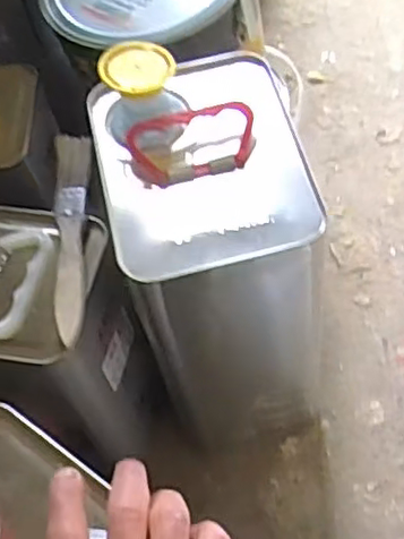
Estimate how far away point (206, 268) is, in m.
0.480
